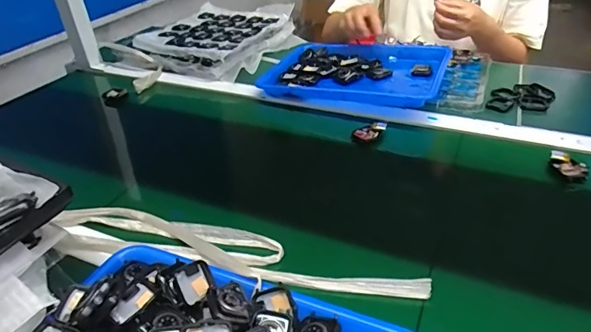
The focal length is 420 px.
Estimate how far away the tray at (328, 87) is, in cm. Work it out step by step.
Endpoints: (259, 77), (441, 83)
True size ≈ 36.1 cm
Size in pixels = √((441 − 259)² + (83 − 77)²) = 182 px
Depth = focal length × true size ÷ size in pixels = 420 × 36.1 ÷ 182 = 83.3 cm
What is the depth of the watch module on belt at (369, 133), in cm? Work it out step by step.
Endpoints: (351, 137), (387, 124)
True size ≈ 6.1 cm
Size in pixels = √((387 − 351)² + (137 − 124)²) = 38 px
Depth = focal length × true size ÷ size in pixels = 420 × 6.1 ÷ 38 = 67.4 cm
